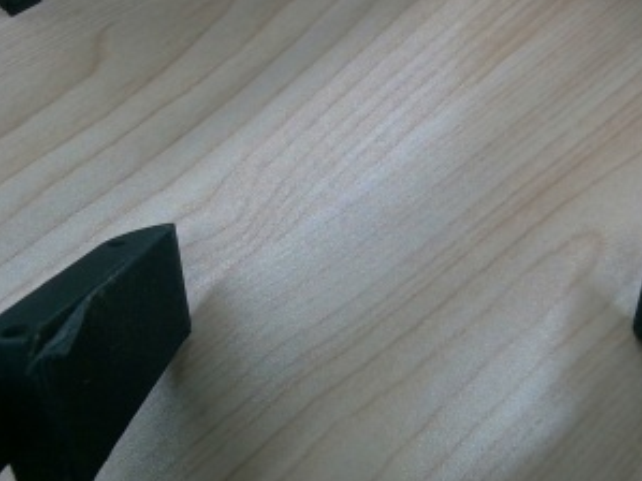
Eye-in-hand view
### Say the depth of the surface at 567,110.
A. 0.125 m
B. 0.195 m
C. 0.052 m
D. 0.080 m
A

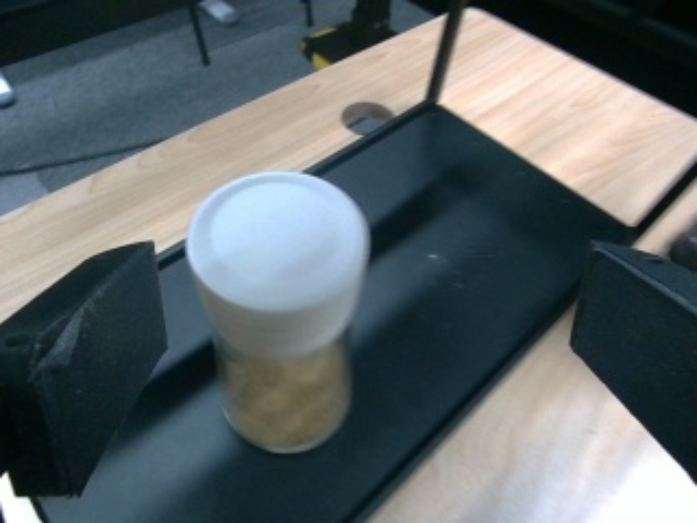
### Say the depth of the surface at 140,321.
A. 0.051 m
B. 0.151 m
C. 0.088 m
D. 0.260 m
C

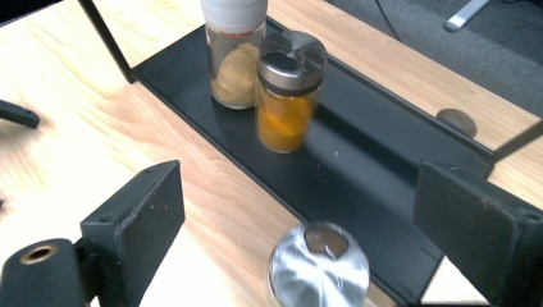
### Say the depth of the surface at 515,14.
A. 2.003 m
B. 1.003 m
A

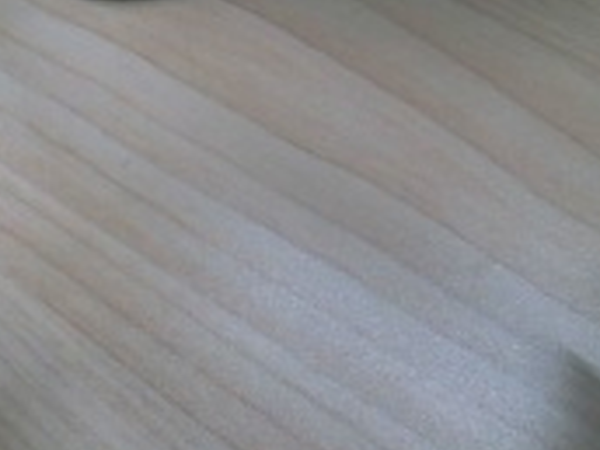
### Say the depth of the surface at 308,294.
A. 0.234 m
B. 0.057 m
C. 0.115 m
C

